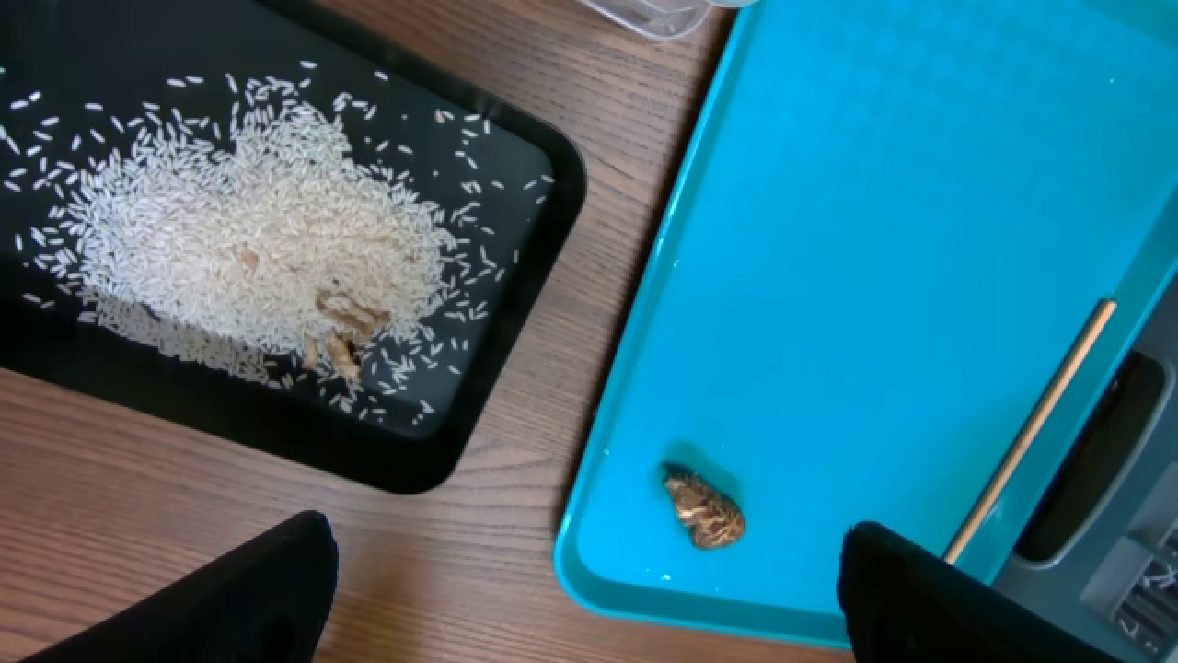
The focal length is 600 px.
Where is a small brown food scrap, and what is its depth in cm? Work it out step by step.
Position in the image: (709, 514)
Edge pixels: (683, 470), (727, 544)
Apparent span = √((727 − 683)² + (544 − 470)²) = 86 px
True span ≈ 4.9 cm
Distance = focal length × true span ÷ apparent span = 600 × 4.9 ÷ 86 = 34.2 cm
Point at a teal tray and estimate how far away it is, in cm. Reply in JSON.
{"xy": [923, 201], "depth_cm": 32.1}
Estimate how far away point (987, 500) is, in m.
0.393
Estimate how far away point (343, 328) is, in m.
0.291
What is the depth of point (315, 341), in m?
0.291
